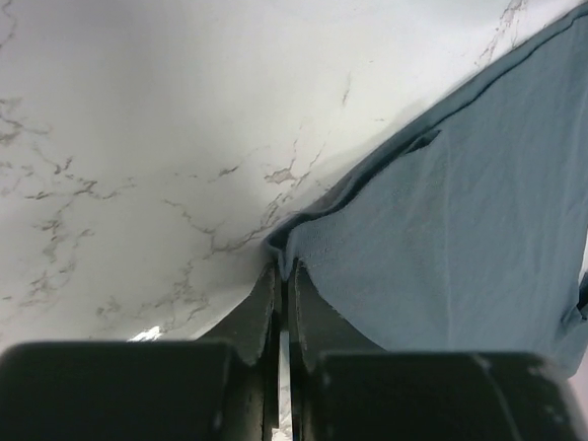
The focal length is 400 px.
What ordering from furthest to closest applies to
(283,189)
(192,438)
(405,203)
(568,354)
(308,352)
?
(568,354)
(405,203)
(283,189)
(308,352)
(192,438)

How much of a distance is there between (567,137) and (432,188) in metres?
0.168

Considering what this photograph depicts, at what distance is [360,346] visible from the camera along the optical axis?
76mm

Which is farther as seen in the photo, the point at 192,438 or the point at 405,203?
the point at 405,203

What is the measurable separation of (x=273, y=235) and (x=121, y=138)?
0.210 feet

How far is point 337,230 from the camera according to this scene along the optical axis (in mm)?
167

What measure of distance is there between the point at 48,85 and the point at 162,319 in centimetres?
7.5

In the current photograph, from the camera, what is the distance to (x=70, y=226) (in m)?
0.101

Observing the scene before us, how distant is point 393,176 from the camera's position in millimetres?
178

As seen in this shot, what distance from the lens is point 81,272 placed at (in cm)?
10.7

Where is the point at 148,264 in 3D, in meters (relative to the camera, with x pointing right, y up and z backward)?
(-0.044, -0.013, -0.119)

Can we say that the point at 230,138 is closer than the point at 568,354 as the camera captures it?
Yes

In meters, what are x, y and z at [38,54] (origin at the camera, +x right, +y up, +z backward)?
(-0.056, 0.037, -0.086)

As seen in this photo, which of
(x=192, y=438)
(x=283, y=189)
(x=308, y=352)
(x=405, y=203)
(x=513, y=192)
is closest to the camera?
(x=192, y=438)

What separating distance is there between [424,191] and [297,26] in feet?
0.351

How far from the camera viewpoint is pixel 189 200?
12.1 cm

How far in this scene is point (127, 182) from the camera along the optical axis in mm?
107

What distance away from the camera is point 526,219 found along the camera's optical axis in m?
0.301

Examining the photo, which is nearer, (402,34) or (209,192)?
(209,192)

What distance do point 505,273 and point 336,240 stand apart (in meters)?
0.207

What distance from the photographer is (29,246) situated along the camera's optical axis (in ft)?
0.318

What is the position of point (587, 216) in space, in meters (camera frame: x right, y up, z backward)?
(0.300, 0.004, -0.405)
